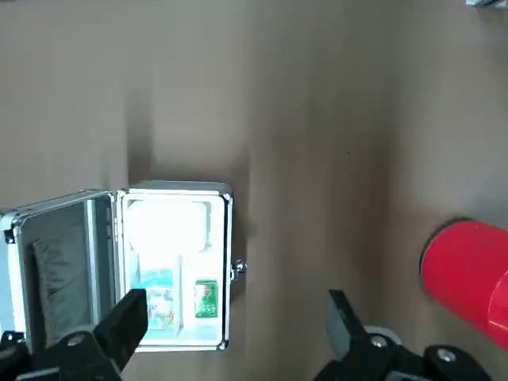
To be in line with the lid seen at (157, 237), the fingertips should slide 5.5 inches left.
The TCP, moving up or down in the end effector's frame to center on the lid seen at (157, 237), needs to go 1.9 inches down.
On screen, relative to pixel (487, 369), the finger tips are higher.
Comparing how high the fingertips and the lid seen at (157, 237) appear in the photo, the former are lower.
